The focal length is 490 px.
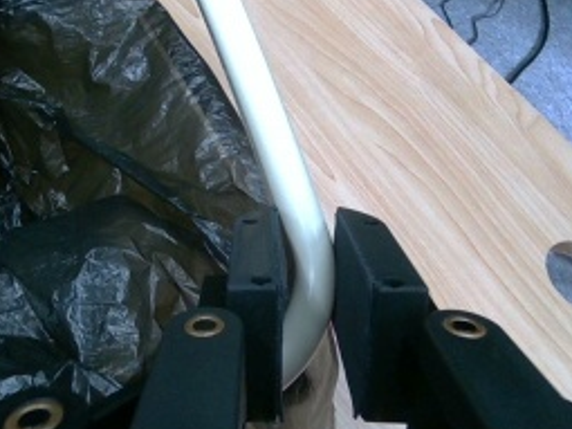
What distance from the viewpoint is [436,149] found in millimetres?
361

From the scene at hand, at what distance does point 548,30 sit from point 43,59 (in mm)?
1678

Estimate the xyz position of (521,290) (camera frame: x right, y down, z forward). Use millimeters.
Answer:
(148, 48, 314)

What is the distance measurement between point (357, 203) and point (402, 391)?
249 millimetres

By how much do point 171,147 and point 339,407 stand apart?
0.177 metres

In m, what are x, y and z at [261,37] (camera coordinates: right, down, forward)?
(-0.020, -0.140, 0.388)

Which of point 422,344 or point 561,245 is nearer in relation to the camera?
point 422,344

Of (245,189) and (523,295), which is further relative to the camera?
(523,295)

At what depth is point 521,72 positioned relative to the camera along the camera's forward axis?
54.79 inches

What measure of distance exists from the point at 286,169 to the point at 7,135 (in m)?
0.123

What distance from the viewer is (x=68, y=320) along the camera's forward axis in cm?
11.9

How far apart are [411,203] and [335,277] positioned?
0.809 ft

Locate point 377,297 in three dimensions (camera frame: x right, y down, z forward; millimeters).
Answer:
(14, 13, 76)

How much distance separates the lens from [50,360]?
0.112m

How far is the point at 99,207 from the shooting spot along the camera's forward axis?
5.35 inches

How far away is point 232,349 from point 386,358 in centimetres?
2.7

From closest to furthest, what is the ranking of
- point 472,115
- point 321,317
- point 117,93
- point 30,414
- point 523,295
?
point 30,414 < point 321,317 < point 117,93 < point 523,295 < point 472,115

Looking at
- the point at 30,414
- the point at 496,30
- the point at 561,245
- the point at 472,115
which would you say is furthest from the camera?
the point at 496,30

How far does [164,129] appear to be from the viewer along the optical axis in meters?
0.147

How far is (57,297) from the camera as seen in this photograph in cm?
12.1

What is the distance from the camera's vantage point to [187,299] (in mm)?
121

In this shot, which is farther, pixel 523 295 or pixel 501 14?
pixel 501 14

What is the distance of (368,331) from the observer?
3.06 inches
